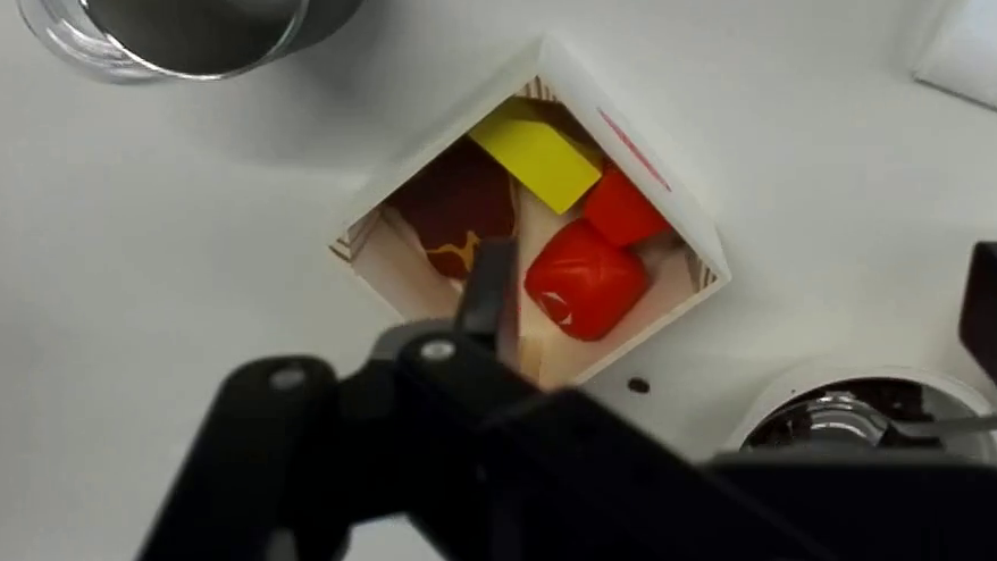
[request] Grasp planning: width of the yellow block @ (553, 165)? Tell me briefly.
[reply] About 0.030 m.
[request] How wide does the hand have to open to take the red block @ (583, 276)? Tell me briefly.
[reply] Roughly 0.048 m.
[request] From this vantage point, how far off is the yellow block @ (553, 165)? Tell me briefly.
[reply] The yellow block @ (553, 165) sits about 0.382 m away.
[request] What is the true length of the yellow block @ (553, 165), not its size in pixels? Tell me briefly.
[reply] Around 0.056 m long.
